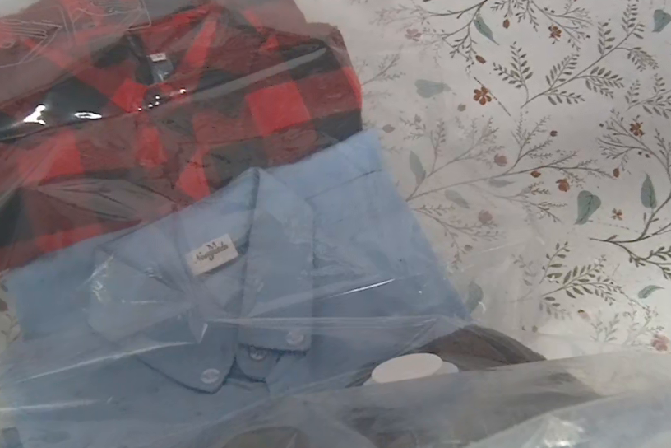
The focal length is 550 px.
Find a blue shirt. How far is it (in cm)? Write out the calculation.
Position in the image: (168, 330)
Endpoints: (10, 401), (416, 222)
Apparent span = √((416 − 10)² + (401 − 222)²) = 444 px
Actual span ≈ 28.9 cm
Depth = focal length × actual span / apparent span = 550 × 28.9 / 444 = 35.8 cm
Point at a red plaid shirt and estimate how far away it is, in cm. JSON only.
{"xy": [81, 114], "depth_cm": 40.8}
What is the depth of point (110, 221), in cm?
38.3
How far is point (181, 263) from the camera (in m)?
0.379
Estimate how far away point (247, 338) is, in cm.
37.1
